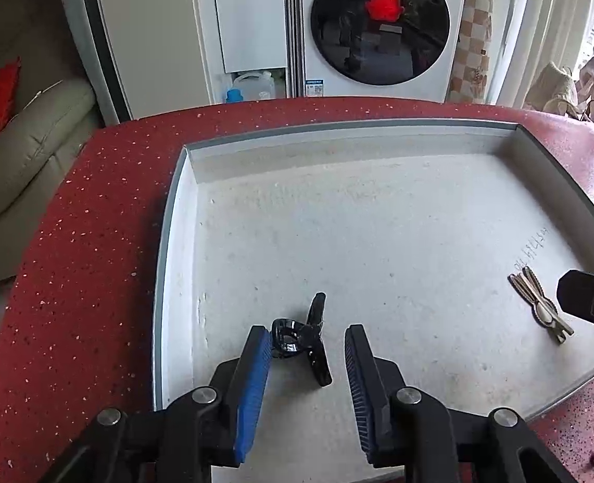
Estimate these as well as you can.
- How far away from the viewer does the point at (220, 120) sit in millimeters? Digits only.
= 307
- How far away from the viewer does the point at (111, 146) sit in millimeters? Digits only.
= 299
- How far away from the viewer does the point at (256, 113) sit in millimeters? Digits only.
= 310
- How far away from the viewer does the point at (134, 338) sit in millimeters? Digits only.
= 162
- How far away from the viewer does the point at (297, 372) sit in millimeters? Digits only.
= 145
